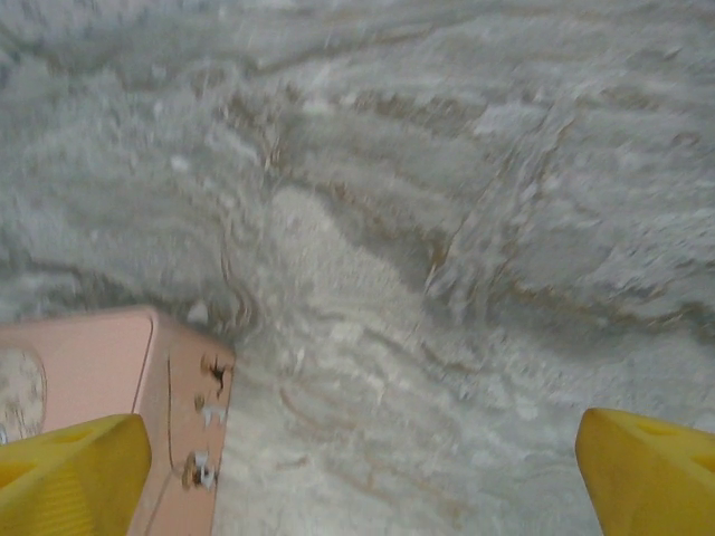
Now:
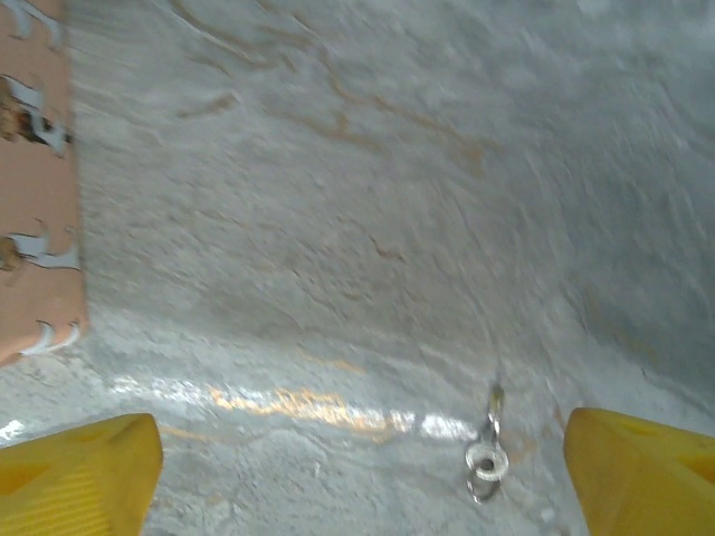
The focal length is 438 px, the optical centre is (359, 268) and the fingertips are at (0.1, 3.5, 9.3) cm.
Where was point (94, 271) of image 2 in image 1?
out of view
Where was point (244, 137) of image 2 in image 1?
[311, 485]
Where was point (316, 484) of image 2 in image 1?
out of view
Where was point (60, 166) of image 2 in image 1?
[208, 498]
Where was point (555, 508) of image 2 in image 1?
out of view
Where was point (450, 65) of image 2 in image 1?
[438, 447]
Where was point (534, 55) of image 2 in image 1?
[492, 445]
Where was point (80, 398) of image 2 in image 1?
out of view
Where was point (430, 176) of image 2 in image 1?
[426, 526]
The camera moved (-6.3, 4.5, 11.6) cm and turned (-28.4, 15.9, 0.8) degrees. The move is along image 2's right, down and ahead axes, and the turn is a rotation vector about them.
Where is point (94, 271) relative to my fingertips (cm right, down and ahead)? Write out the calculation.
Same point in image 1: out of view, so can't triangulate
Depth by eye ≈ 17.5 cm
Right of the camera = (x − centre x) × depth ÷ focal length = (94 − 359) × 17.5 ÷ 438 = -10.6 cm
Down from the camera = (y − centre y) × depth ÷ focal length = (271 − 268) × 17.5 ÷ 438 = 0.1 cm
Offset = (right, down, depth) − fingertips = (-10.6, 0.1, 17.5) − (0.1, 3.5, 9.3) = (-10.7, -3.4, 8.2) cm
Between the fingers? no
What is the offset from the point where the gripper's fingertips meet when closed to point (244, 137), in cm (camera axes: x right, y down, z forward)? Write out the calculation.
Same point in image 1: (311, 485)
Lens distortion: small
Corrected for the turn = (311, 485) rotated by (28.4, -15.9, -0.8) degrees = (193, 259)
Parallax in y = 259 − 137 = 122 px
Pixels from centre = 259 − 268 = -9 px
Depth = (focal length × move down − pixels from centre × move ahead) ÷ parallax = (438 × 4.5 − (-9) × 11.6) ÷ 122 = (1971 − (-104.4)) ÷ 122 = 2075.4 ÷ 122 = 17.0 cm
Right of the camera = (x − centre x) × depth ÷ focal length = (244 − 359) × 17.0 ÷ 438 = -4.5 cm
Down from the camera = (y − centre y) × depth ÷ focal length = (137 − 268) × 17.0 ÷ 438 = -5.1 cm
Offset = (right, down, depth) − fingertips = (-4.5, -5.1, 17.0) − (0.1, 3.5, 9.3) = (-4.6, -8.6, 7.7) cm
Between the fingers? no
